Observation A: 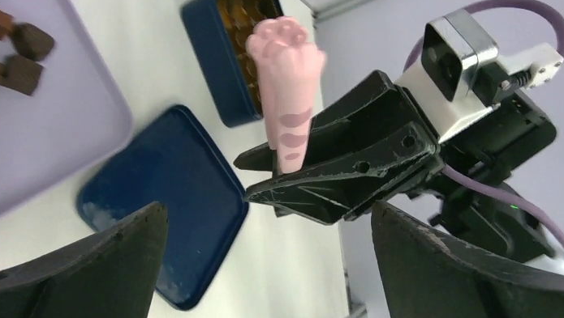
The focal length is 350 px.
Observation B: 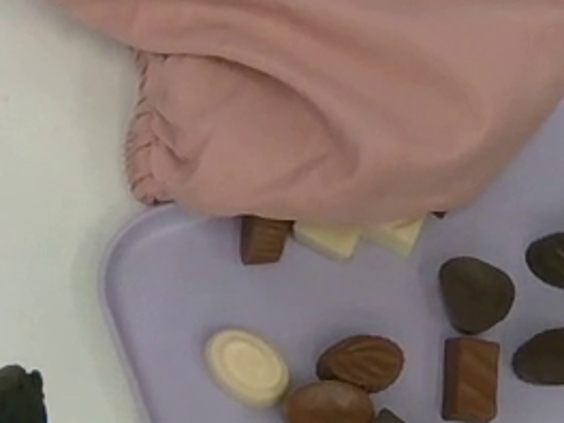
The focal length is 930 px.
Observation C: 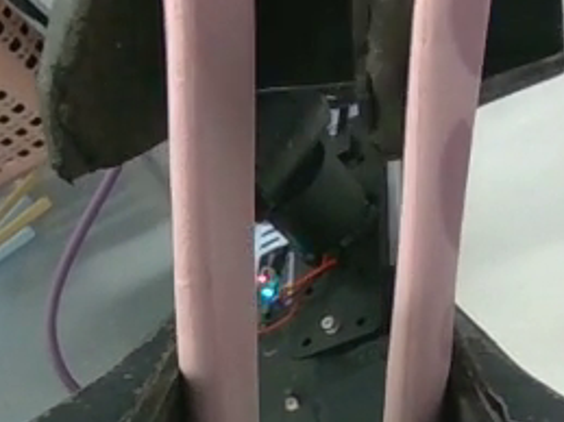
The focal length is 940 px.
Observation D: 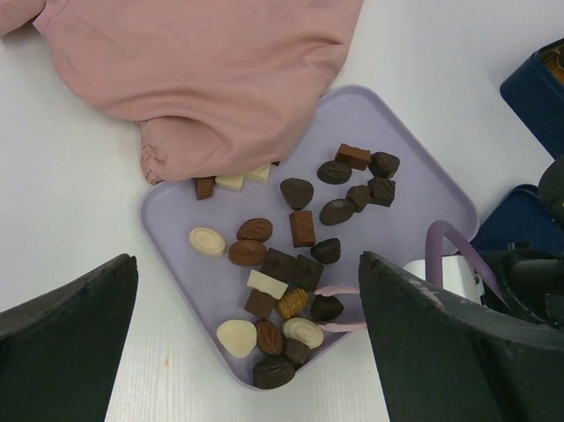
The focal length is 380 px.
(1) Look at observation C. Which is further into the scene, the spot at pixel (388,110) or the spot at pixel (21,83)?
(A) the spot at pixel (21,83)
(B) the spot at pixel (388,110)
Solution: (A)
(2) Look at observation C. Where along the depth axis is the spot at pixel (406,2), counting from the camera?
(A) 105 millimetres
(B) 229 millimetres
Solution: (A)
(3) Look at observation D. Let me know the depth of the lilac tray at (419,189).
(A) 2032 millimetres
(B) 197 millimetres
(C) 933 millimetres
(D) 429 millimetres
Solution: (D)
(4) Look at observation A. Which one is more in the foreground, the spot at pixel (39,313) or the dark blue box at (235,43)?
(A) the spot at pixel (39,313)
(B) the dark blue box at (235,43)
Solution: (A)
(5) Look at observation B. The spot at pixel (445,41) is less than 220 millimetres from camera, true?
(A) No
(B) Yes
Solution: (A)
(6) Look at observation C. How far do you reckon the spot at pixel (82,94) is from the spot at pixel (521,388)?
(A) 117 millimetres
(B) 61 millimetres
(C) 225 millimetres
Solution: (B)
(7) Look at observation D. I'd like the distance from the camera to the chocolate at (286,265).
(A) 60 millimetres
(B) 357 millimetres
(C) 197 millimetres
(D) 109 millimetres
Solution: (B)
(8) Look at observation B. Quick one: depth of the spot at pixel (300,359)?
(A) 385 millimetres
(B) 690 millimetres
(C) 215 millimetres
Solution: (A)
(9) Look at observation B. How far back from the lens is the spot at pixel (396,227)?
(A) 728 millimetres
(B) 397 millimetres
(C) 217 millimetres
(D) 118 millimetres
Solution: (B)
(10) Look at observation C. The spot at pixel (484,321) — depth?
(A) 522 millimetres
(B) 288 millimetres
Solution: (A)
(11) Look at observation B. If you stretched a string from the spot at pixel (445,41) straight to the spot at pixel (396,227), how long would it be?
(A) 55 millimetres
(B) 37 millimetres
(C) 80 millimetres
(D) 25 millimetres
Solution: (C)
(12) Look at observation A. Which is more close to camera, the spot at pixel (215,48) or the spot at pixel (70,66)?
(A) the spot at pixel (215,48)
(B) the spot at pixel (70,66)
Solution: (B)
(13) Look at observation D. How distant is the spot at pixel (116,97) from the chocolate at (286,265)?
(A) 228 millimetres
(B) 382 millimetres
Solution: (A)
